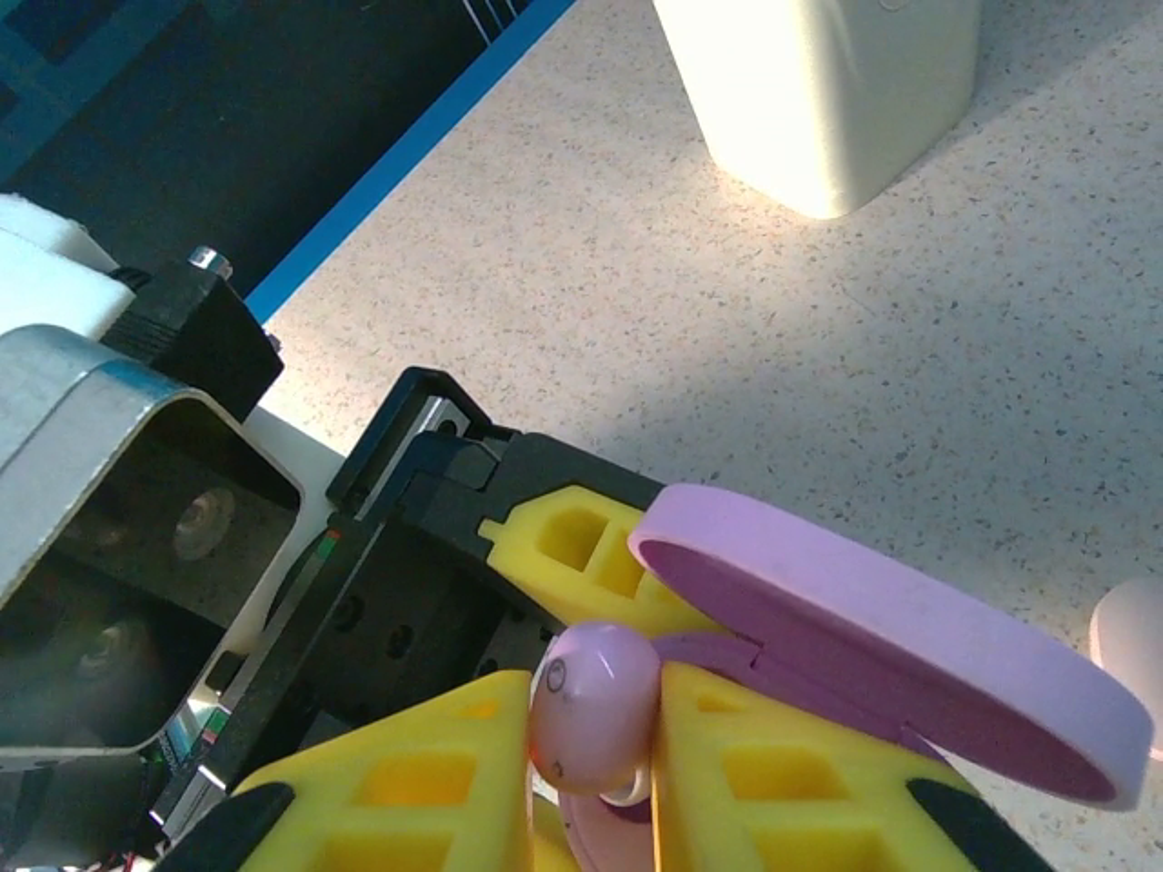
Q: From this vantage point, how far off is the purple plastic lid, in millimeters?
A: Approximately 100 mm
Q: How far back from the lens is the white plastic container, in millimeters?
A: Approximately 330 mm
